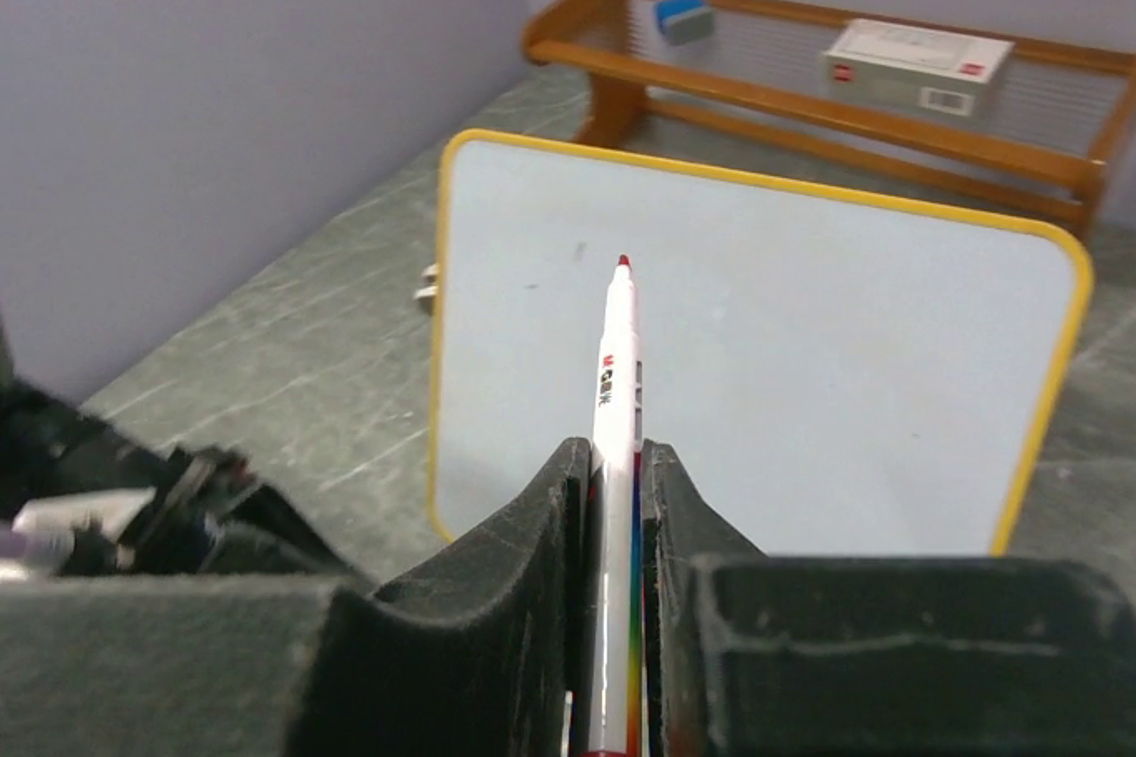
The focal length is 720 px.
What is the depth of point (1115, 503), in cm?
46.9
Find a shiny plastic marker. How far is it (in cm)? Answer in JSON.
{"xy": [617, 499], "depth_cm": 13.0}
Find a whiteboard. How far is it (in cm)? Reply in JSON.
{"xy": [862, 316], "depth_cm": 34.0}
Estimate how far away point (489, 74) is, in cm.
94.3
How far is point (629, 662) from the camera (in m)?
0.11
